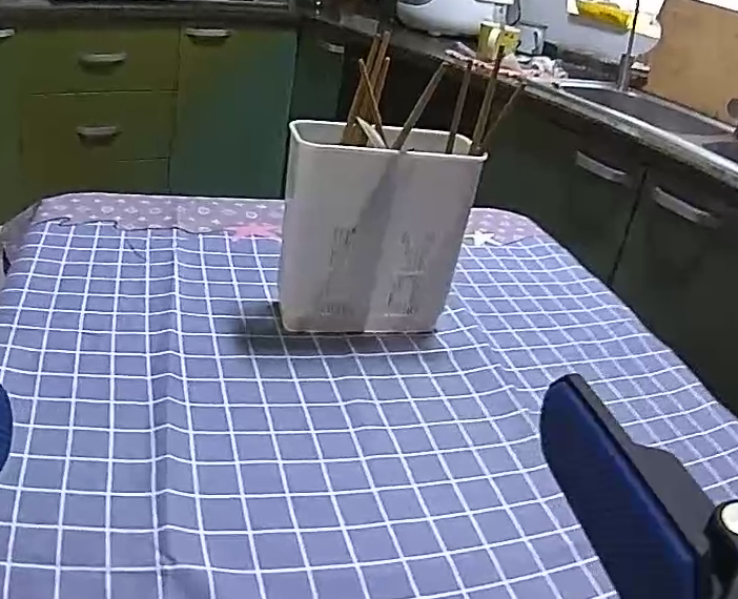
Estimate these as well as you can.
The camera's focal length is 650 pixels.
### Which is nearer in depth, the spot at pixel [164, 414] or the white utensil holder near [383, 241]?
That's the spot at pixel [164, 414].

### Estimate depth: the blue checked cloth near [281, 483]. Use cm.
Its depth is about 37.6 centimeters.

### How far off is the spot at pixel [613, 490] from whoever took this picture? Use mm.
Depth: 94 millimeters.

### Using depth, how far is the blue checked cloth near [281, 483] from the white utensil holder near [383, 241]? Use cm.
Looks like 20.1 centimeters.

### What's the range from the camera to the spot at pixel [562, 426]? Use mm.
That's 113 millimeters.

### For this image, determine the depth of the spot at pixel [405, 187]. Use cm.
46.7 centimeters, roughly.

